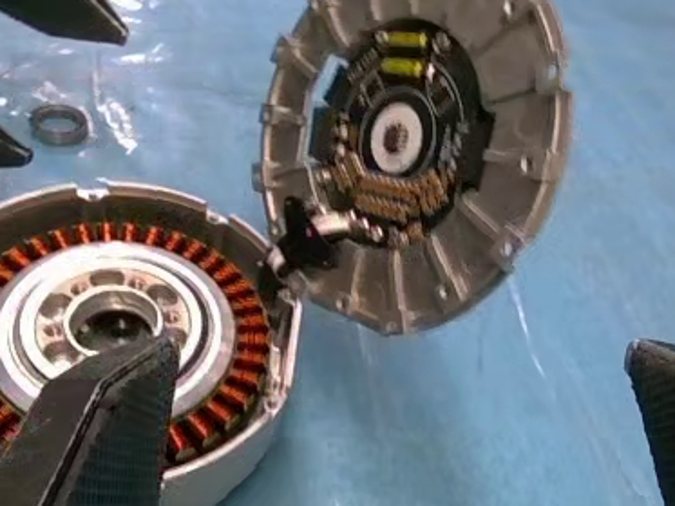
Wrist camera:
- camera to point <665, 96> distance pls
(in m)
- 0.368 m.
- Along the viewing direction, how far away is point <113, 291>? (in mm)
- 180 mm.
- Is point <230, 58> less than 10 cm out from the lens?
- No.
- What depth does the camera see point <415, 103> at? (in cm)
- 17.0 cm.
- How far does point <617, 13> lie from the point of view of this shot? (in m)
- 0.427 m.
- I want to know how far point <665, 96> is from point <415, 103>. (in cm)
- 25.1 cm.
